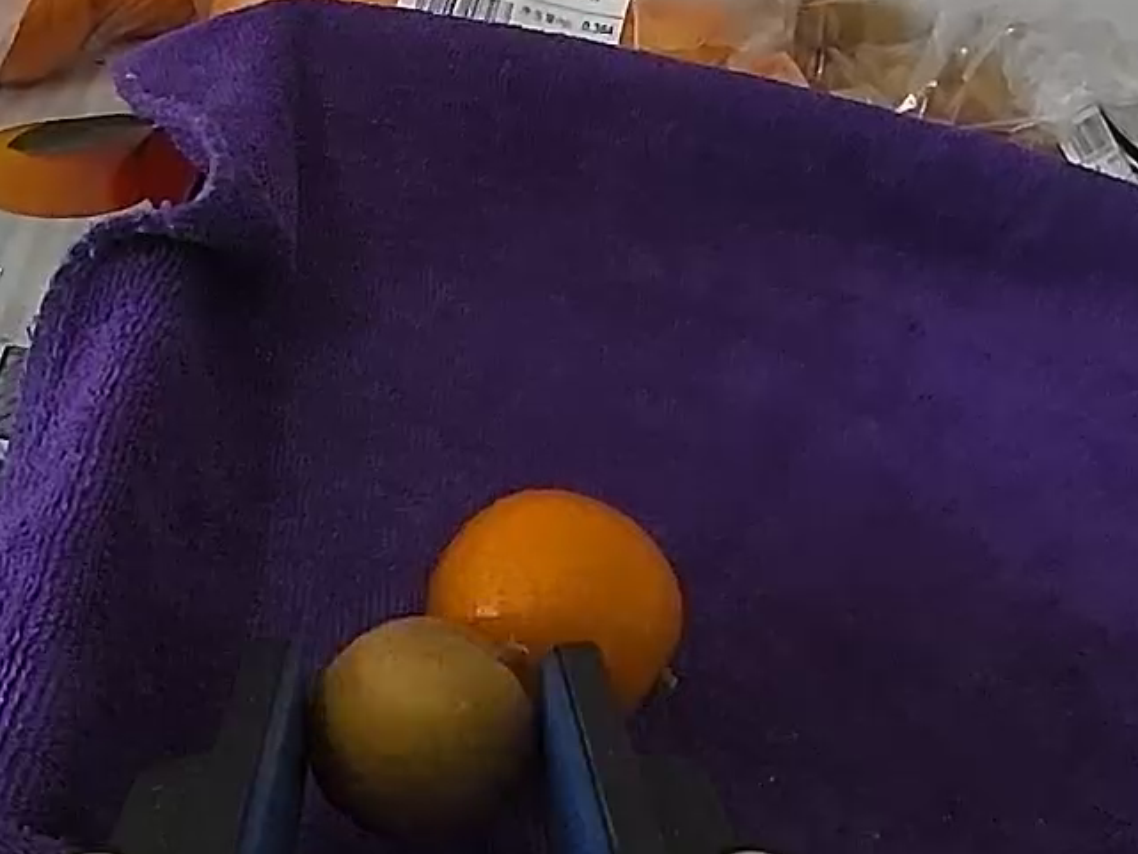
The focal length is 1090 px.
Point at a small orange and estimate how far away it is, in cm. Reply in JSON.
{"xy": [549, 570], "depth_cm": 13.6}
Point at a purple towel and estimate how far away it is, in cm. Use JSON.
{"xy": [1023, 474], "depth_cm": 20.2}
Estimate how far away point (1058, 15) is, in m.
0.280
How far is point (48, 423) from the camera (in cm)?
14.1
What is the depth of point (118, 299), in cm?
15.3
